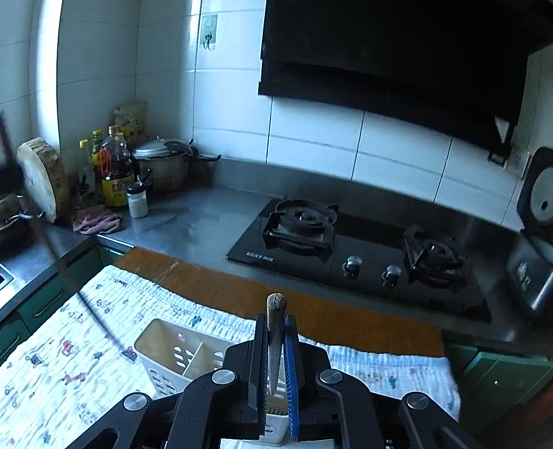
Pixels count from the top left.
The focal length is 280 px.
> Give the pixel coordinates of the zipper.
Zipper not found.
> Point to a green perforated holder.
Not visible.
> Can the camera see the holder right now? (Y/N)
Y.
> Compute the depth of the point at x=307, y=284 in camera coordinates. Report lengths in millimeters.
656 mm.
> How far is the point at x=199, y=197 from where the picture was taken, in millimeters?
1025 mm.
